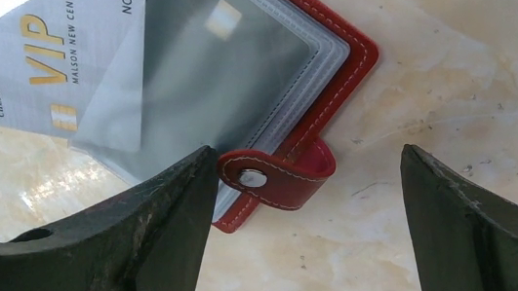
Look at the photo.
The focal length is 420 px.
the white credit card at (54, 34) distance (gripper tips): 8.9 cm.
